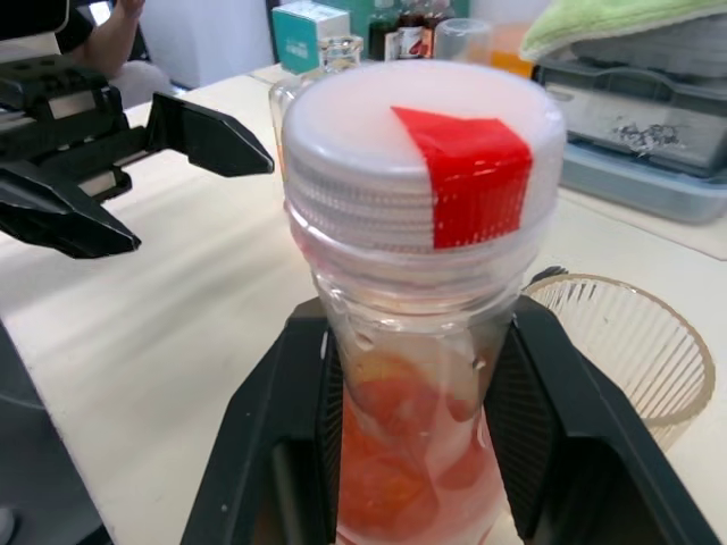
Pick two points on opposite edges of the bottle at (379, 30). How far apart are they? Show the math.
Physical size: about 3.5 cm
Endpoints: (369, 30), (398, 30)
Size in the image = 398 - 369 = 29 px
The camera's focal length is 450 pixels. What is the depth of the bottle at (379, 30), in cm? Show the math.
Distance from the camera = focal length * physical size / size in the image = 450 * 3.5 / 29 = 54.3 cm
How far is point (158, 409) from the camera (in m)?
0.244
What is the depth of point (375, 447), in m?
0.084
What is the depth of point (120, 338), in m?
0.283
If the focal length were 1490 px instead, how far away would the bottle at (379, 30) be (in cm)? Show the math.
Distance from the camera = focal length * physical size / size in the image = 1490 * 3.5 / 29 = 179.8 cm
